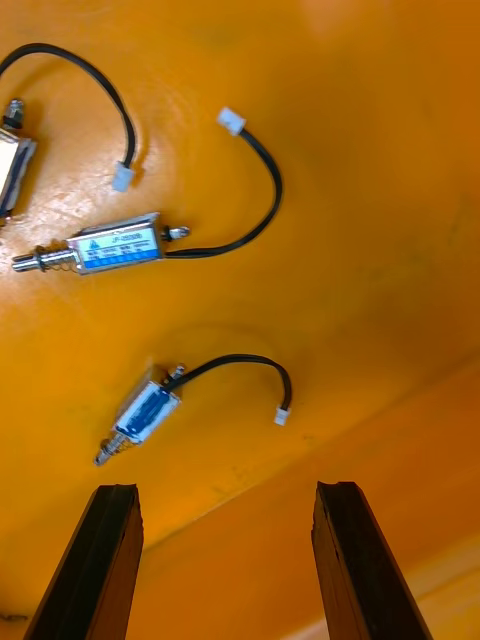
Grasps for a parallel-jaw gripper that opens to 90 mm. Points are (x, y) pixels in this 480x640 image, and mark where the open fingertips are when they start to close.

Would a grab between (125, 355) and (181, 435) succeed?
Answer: Yes

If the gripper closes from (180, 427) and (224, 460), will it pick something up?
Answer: No

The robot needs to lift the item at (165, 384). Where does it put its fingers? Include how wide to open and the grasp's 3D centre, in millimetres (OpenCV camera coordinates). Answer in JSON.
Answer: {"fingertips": [[115, 371], [187, 417]], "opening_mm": 38, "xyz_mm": [-33, 36, 169]}

